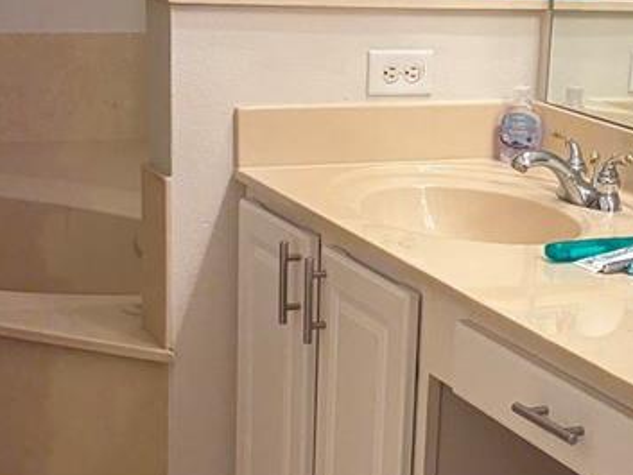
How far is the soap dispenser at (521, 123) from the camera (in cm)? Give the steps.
Opposite edges: (516, 94), (515, 162)
Real span ≈ 11.7 cm
Span in the image = sqrt((516 - 515)^2 + (162 - 94)^2) = 68 px
Focal length ≈ 1610 px
Depth = focal length * real span / span in the image = 1610 * 11.7 / 68 = 277.0 cm
